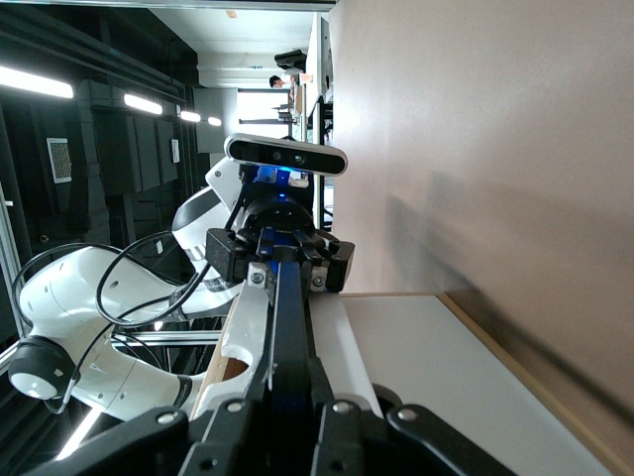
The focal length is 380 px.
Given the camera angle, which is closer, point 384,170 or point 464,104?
point 464,104

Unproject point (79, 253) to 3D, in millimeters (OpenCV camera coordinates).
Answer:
(-362, 21, 573)

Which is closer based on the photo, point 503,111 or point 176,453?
point 176,453

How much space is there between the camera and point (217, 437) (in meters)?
0.099

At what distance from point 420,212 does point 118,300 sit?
44.1cm

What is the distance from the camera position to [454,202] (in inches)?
14.22

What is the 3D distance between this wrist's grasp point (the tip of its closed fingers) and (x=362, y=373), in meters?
0.032

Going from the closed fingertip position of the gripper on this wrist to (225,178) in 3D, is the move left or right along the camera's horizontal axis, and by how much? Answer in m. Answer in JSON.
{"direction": "left", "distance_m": 0.083}

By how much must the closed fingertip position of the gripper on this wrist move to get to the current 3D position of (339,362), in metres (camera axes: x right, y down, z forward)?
(0.020, 0.000, 0.022)

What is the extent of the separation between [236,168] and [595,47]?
29.2cm

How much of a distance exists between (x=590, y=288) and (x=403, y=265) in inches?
13.03

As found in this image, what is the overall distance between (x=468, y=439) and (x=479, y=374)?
0.490ft

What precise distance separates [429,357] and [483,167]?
0.157 m

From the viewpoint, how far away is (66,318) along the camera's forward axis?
1.905 ft

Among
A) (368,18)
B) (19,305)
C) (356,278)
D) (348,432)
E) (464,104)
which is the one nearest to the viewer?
(348,432)

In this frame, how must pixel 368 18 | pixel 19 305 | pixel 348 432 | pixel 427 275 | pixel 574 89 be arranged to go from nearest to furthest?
pixel 348 432 < pixel 574 89 < pixel 427 275 < pixel 19 305 < pixel 368 18

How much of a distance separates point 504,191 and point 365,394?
0.627 ft

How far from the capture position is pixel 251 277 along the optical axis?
26.6cm

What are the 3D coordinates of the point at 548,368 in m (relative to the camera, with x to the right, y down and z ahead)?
(0.139, 0.078, 0.230)

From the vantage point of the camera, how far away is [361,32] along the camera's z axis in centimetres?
80.1

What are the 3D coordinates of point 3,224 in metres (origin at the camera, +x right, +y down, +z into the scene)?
(-1.076, -0.051, 1.292)

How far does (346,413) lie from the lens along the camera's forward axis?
11.6cm

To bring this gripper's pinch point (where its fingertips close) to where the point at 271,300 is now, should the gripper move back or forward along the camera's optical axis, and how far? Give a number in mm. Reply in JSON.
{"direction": "forward", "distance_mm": 87}

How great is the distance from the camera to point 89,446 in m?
0.097

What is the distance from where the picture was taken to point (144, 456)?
0.318ft

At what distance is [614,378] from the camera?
183mm
